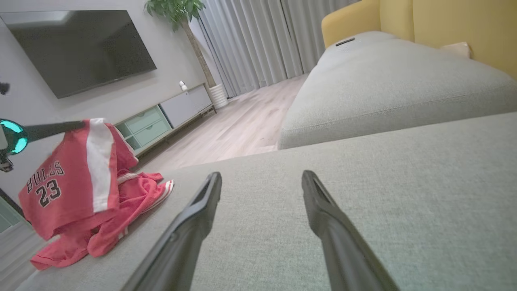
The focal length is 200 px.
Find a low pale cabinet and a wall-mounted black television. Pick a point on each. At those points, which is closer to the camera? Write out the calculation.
Low pale cabinet: pixel (170, 117), depth ≈ 239.4 cm
Wall-mounted black television: pixel (76, 48), depth ≈ 183.7 cm
Comparison: 183.7 < 239.4
Closer: wall-mounted black television
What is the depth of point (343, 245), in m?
0.066
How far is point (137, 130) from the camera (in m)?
2.049
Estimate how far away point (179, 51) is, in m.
3.106
